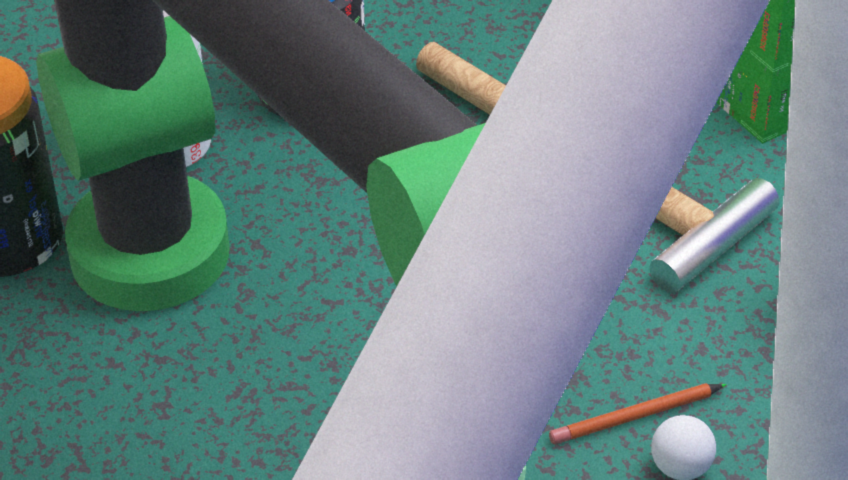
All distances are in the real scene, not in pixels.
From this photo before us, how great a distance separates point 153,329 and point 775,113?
47.4 cm

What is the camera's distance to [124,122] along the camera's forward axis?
123.5cm

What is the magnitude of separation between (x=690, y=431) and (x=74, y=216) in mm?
448

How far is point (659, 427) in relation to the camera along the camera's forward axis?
4.021 feet

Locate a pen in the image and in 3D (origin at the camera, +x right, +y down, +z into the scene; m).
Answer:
(633,412), at (0.134, 0.110, 1.263)

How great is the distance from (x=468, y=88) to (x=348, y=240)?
0.164 meters

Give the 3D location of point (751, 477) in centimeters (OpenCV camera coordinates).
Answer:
(20.4, 14.8, 123.5)

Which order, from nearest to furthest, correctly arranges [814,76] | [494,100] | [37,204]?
[814,76]
[37,204]
[494,100]

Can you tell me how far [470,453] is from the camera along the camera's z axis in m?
0.479

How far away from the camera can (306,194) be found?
142.0cm

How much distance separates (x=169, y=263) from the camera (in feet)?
4.344

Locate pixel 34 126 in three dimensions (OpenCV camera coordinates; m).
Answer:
(-0.255, -0.074, 1.300)

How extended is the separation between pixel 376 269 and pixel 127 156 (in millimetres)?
205

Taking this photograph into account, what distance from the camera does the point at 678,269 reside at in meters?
1.330

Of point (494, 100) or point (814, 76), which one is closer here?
point (814, 76)

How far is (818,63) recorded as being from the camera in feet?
2.253

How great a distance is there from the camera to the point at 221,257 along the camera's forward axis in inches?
53.26

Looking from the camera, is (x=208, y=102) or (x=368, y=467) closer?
(x=368, y=467)
